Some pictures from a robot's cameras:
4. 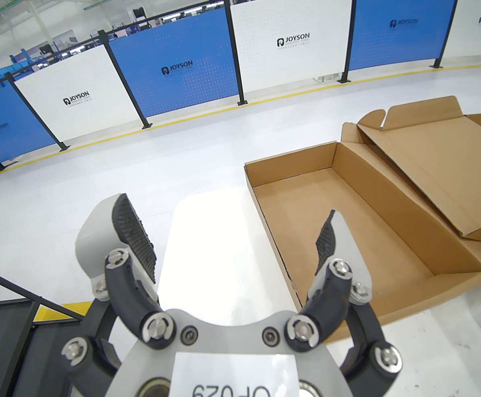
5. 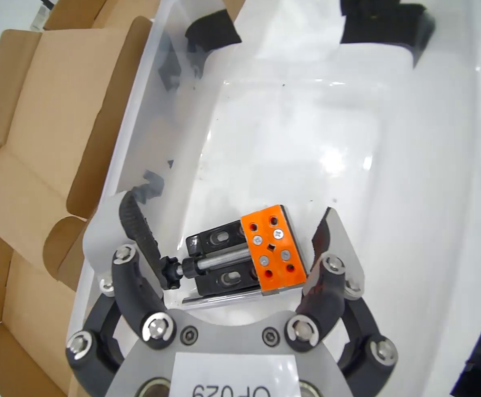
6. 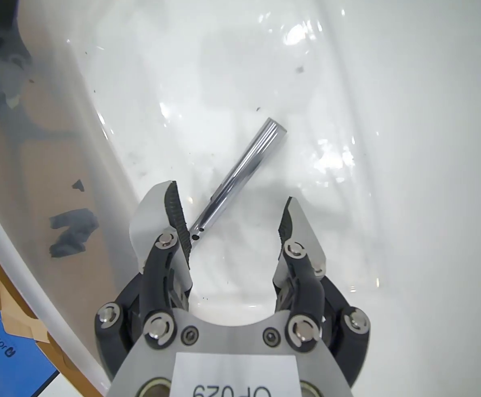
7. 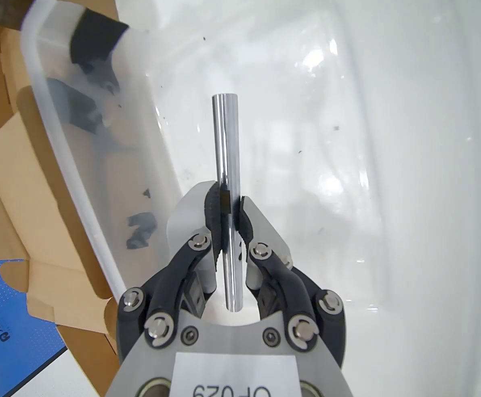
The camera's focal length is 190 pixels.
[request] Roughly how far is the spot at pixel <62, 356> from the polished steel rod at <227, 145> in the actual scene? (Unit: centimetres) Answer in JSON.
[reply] {"estimate_cm": 324}
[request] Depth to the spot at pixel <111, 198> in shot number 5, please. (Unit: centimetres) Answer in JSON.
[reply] {"estimate_cm": 10}
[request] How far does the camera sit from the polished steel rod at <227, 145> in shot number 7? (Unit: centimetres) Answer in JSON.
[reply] {"estimate_cm": 11}
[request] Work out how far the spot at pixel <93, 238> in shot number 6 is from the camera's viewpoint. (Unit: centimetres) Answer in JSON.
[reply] {"estimate_cm": 13}
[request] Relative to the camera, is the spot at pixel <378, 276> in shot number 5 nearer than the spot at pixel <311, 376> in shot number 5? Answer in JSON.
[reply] {"estimate": false}
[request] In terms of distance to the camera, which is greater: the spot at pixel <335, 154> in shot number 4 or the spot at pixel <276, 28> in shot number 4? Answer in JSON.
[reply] {"estimate": "spot at pixel <276, 28> in shot number 4"}
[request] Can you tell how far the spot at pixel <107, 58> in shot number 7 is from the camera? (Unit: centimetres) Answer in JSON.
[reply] {"estimate_cm": 15}
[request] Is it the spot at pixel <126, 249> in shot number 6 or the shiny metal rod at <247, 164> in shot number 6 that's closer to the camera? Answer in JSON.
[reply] {"estimate": "shiny metal rod at <247, 164> in shot number 6"}
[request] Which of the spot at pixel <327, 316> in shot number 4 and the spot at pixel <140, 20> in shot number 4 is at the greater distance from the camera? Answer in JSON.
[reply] {"estimate": "spot at pixel <140, 20> in shot number 4"}
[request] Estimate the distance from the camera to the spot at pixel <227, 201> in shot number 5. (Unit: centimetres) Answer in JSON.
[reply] {"estimate_cm": 21}
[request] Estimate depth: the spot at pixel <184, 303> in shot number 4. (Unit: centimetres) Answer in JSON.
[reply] {"estimate_cm": 28}
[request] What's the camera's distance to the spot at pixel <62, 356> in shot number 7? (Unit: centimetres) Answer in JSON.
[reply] {"estimate_cm": 185}
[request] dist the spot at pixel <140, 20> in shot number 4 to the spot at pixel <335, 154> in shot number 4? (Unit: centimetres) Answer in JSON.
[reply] {"estimate_cm": 273}
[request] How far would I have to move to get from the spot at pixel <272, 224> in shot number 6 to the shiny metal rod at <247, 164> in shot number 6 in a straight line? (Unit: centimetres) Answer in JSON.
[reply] {"estimate_cm": 5}
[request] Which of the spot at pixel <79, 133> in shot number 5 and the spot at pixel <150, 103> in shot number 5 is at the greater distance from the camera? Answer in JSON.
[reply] {"estimate": "spot at pixel <79, 133> in shot number 5"}
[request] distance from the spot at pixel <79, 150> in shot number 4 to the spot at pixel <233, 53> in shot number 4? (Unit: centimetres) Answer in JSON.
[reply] {"estimate_cm": 234}
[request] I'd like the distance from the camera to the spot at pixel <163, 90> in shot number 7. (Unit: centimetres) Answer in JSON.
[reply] {"estimate_cm": 18}
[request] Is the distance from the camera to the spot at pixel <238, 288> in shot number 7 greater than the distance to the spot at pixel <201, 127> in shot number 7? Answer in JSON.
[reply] {"estimate": false}
